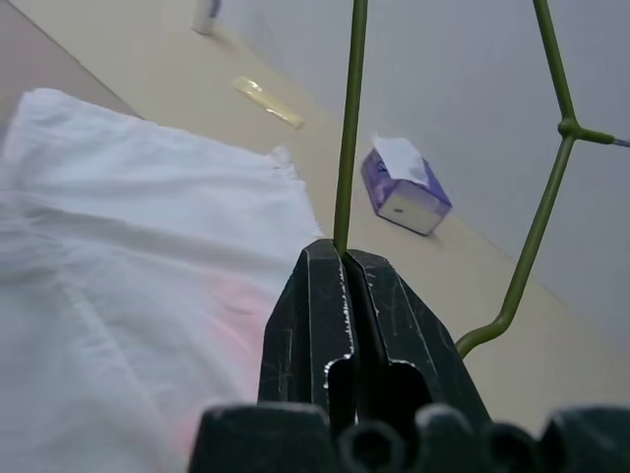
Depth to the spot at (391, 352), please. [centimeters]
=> 6 cm
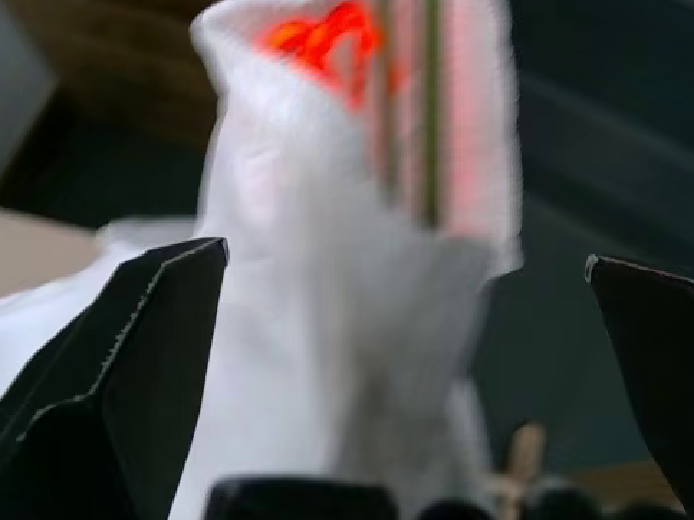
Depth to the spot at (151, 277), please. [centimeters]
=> 8 cm
